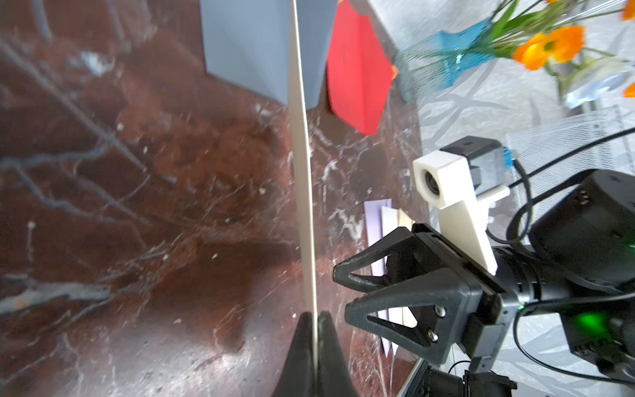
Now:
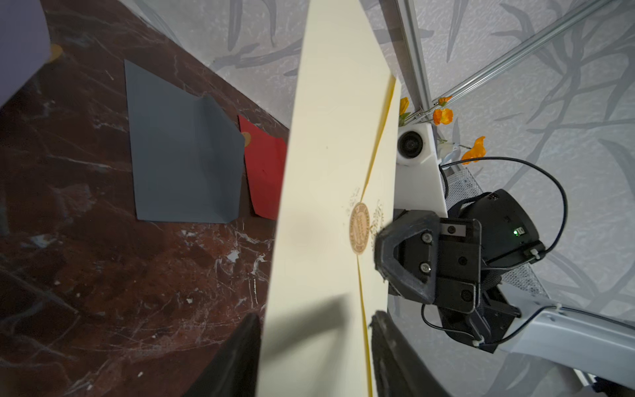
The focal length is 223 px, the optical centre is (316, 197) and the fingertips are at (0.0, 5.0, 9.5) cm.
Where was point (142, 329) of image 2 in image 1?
[215, 209]
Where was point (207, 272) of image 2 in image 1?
[280, 163]
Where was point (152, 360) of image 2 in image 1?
[225, 244]
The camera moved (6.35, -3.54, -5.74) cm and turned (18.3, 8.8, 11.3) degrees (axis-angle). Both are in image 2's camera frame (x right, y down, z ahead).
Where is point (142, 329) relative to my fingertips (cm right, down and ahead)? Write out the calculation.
In image 1: (215, 209)
Lens distortion: small
With the camera's turn undone = (215, 209) rotated by (-18.3, -8.8, -11.3) degrees = (171, 317)
Shift in x = 171 - 142 = 29 px
Pixels from centre = 171 - 316 = -145 px
Depth = (focal length * move right - pixels from centre * move ahead) / shift = (223 * 6.35 - (-145) * (-5.74)) / 29 = (1416.05 - 832.3) / 29 = 583.75 / 29 = 20.1 cm
Right of the camera ≈ -15.7 cm
Down from the camera ≈ 11.2 cm
From the fingertips = (right, down, depth) - fingertips = (-15.7, 11.2, 20.1) - (0.0, 5.0, 9.5) = (-15.7, 6.2, 10.6) cm
Is that point where the fingertips would close? no
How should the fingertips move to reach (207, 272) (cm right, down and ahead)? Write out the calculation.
In image 1: (280, 163)
Lens distortion: small
With the camera's turn undone = (280, 163) rotated by (-18.3, -8.8, -11.3) degrees = (244, 246)
Shift in x = 244 - 207 = 37 px
Pixels from centre = 244 - 316 = -72 px
Depth = (focal length * move right - pixels from centre * move ahead) / shift = (223 * 6.35 - (-72) * (-5.74)) / 37 = (1416.05 - 413.28) / 37 = 1002.77 / 37 = 27.1 cm
Right of the camera ≈ -13.2 cm
Down from the camera ≈ 8.5 cm
From the fingertips = (right, down, depth) - fingertips = (-13.2, 8.5, 27.1) - (0.0, 5.0, 9.5) = (-13.2, 3.5, 17.6) cm
Is that point where the fingertips would close? no
